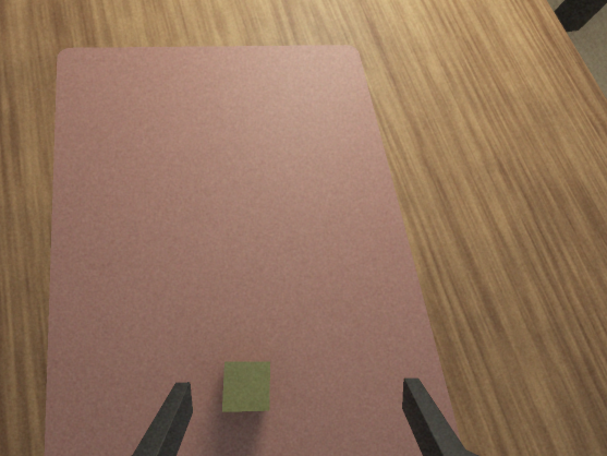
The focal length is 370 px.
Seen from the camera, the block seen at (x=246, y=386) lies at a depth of 235 mm.
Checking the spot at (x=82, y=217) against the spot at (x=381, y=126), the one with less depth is the spot at (x=82, y=217).
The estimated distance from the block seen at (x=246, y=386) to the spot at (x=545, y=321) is 264 mm.
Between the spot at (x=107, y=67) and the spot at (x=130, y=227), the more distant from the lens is the spot at (x=107, y=67).
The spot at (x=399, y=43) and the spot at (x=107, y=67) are 297 mm apart.
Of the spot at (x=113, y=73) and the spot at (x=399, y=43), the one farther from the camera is the spot at (x=399, y=43).
